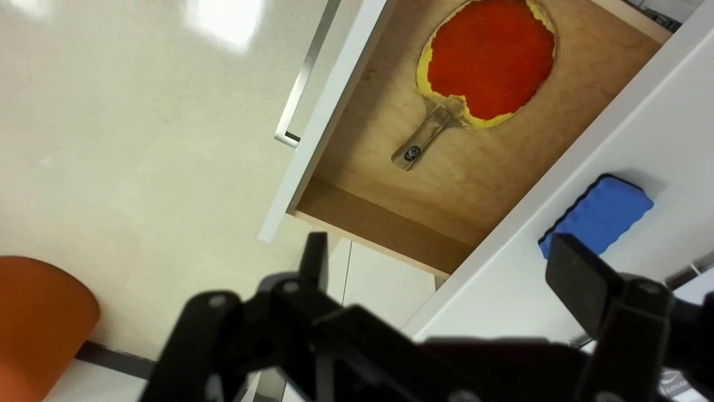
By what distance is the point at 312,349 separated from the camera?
0.100 metres

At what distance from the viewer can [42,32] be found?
3.563ft

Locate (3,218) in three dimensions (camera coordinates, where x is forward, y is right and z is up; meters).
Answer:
(1.490, -1.297, -0.056)

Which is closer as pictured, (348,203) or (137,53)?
(348,203)

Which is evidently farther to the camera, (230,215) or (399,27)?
(230,215)

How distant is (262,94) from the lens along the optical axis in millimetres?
1158

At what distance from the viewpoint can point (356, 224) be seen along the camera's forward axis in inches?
22.21

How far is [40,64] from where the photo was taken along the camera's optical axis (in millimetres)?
1138

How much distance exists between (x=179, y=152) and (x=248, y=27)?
465 millimetres

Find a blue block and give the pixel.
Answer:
[602, 214]

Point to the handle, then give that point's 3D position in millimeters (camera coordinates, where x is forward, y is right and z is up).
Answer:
[421, 140], at (559, 83, 85)

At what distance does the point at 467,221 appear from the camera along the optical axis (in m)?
0.652

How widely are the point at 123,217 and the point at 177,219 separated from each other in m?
0.196

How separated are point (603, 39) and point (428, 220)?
330 millimetres

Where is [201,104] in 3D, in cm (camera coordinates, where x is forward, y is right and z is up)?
(117.9, -45.7, 28.4)

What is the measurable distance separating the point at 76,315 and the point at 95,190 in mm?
627

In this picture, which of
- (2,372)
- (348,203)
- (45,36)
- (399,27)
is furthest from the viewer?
(2,372)

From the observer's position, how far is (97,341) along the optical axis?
192.6 cm

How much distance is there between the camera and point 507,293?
1.631 feet
